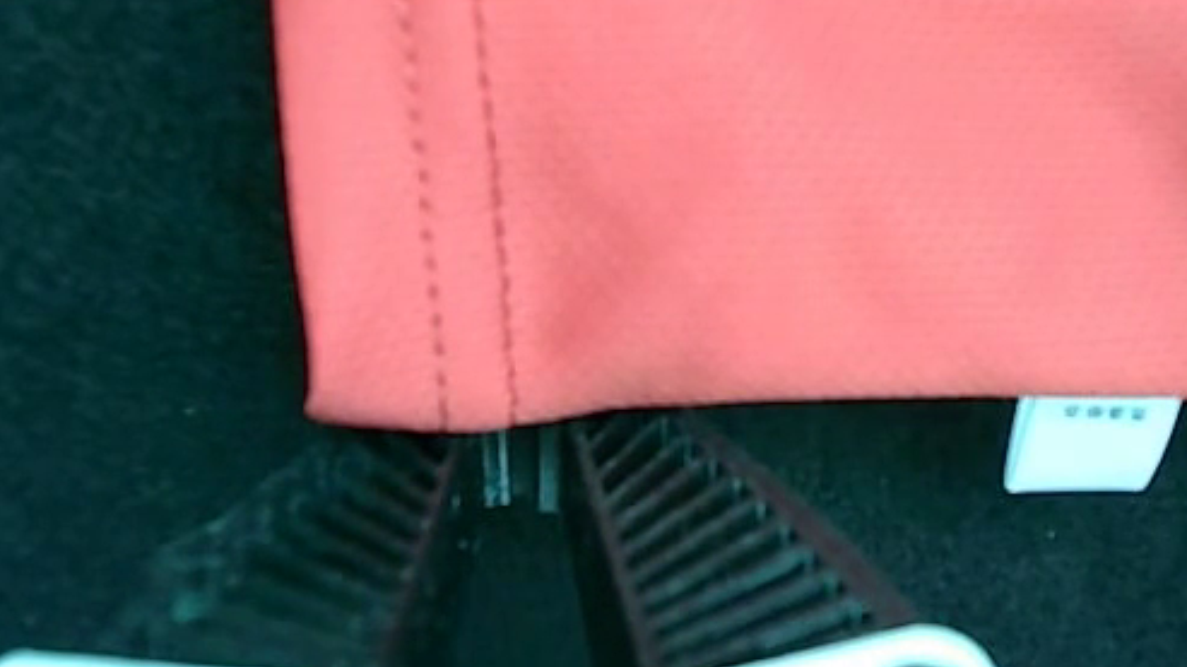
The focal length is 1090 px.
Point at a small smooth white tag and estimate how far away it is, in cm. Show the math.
Location: (1091, 441)
Endpoints: (1007, 445), (1166, 445)
Size in pixels = 1166 − 1007 = 159 px
Physical size ≈ 1.7 cm
Depth = focal length × physical size ÷ size in pixels = 1090 × 1.7 ÷ 159 = 11.7 cm
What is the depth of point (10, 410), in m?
0.12
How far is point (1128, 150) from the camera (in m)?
0.11
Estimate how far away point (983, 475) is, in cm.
12.4
